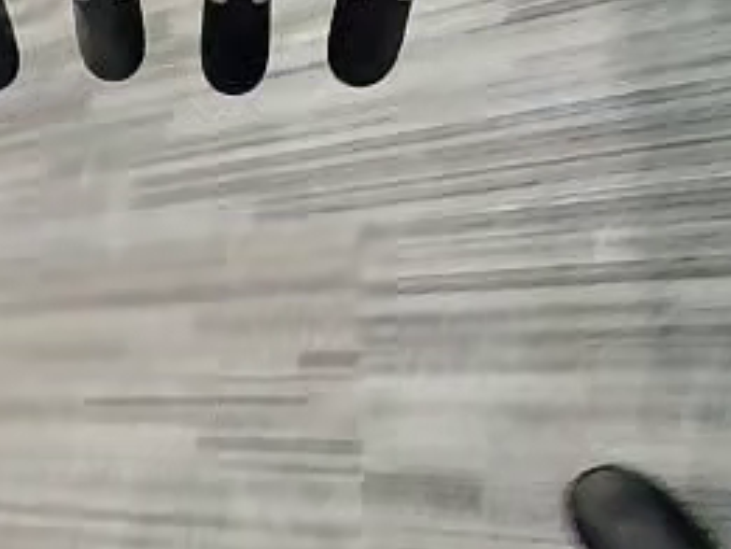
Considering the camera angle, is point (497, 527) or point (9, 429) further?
point (9, 429)

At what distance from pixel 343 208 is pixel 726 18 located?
0.959 feet

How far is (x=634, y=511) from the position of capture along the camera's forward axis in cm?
59.8

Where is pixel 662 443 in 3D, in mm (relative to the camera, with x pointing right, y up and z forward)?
(188, -112, 631)

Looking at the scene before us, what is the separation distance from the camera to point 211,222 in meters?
0.779

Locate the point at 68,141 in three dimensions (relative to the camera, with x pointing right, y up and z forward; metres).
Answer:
(-0.297, 0.136, 0.856)

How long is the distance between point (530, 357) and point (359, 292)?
0.138m

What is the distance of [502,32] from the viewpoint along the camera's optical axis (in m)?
0.729

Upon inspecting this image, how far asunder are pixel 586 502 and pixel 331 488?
183 millimetres

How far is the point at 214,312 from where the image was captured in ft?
2.486

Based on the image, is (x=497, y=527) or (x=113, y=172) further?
(x=113, y=172)

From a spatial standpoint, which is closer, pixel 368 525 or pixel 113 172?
pixel 368 525

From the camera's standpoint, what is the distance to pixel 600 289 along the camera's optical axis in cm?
66.3

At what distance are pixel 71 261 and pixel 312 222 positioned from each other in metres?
0.252

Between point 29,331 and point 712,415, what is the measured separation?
1.900ft

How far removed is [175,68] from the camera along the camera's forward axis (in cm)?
83.1

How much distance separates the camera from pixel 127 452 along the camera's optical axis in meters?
0.755

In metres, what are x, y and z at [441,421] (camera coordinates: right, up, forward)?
(0.053, -0.109, 0.675)

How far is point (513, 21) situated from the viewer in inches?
28.71

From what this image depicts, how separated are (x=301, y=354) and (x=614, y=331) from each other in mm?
229

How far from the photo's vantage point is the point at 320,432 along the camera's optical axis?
0.702 m
